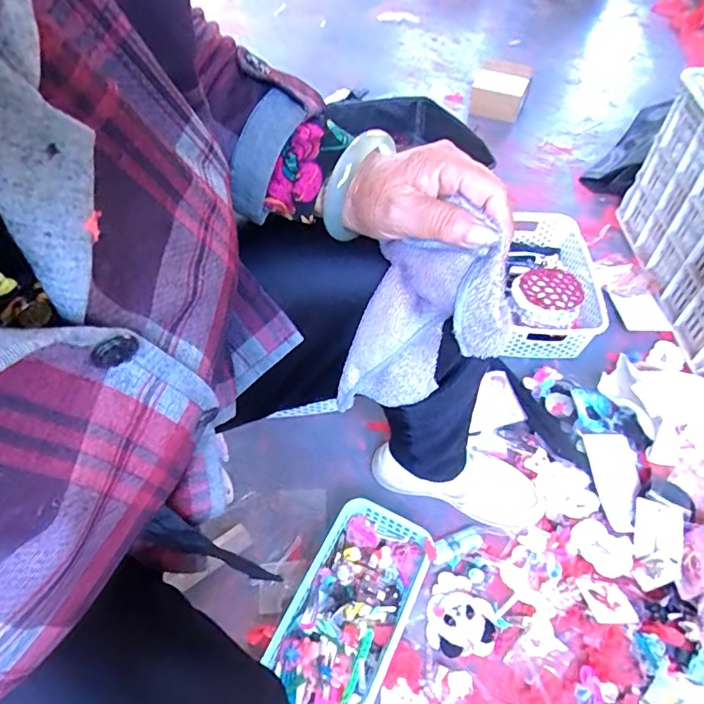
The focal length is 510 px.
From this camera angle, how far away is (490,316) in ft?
0.936

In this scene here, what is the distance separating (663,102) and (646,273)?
0.500 meters

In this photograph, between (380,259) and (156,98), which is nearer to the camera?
(156,98)

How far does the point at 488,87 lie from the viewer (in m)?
1.335

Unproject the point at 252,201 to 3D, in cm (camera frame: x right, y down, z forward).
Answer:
(-7.3, -11.0, 36.9)

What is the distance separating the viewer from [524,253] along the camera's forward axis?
0.965 meters

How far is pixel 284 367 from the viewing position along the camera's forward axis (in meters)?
0.424

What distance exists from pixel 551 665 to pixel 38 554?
632 millimetres

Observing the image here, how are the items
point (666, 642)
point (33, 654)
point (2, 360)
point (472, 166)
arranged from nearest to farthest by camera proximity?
1. point (2, 360)
2. point (33, 654)
3. point (472, 166)
4. point (666, 642)

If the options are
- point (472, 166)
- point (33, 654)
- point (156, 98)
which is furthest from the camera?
point (472, 166)

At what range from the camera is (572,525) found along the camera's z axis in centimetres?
69.2

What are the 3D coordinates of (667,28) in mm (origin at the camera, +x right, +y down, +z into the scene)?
(935, -958, 1495)

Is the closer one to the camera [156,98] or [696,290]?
[156,98]

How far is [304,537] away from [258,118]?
547mm

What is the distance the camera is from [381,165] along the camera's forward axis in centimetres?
31.1

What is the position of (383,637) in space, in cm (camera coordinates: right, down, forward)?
(3.7, 34.2, 60.6)

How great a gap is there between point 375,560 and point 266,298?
429 millimetres

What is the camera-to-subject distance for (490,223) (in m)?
0.285

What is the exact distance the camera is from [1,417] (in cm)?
16.4

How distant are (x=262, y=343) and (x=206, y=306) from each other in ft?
0.492

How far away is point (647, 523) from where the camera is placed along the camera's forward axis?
2.193ft

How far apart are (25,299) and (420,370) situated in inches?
11.04

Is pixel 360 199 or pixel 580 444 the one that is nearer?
pixel 360 199
